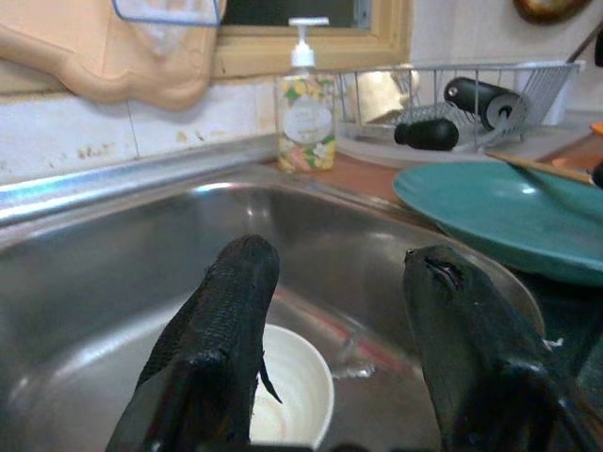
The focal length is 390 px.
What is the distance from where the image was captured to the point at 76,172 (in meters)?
0.425

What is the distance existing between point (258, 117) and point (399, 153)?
0.726ft

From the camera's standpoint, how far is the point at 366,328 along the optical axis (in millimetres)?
402

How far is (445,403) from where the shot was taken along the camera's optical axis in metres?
0.073

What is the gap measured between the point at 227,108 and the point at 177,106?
80 mm

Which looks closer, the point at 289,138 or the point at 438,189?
the point at 438,189

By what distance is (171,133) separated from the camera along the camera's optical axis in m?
0.496

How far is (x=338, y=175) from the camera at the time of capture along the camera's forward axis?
19.21 inches

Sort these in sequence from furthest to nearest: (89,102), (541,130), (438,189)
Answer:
(541,130) → (89,102) → (438,189)

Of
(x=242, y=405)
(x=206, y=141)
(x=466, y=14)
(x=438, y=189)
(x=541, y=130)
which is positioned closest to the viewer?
(x=242, y=405)

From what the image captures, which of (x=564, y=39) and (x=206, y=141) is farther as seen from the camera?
(x=564, y=39)

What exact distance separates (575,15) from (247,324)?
907 mm

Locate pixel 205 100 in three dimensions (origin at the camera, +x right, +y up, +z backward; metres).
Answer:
(-0.134, 0.173, -0.515)

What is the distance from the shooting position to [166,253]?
426 mm

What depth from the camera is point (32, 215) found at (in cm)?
37.9

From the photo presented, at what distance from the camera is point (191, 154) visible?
506mm

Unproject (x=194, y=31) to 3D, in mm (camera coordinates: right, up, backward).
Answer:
(-134, 239, -460)

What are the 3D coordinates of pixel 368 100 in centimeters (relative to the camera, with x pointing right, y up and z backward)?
(9.8, 19.6, -58.4)

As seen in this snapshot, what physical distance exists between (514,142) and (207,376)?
62.2cm

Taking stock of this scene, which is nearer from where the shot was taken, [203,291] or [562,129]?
[203,291]

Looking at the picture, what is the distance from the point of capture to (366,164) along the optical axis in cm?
53.4

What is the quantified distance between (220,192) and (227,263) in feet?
1.230

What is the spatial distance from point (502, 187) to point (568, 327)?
0.637 feet
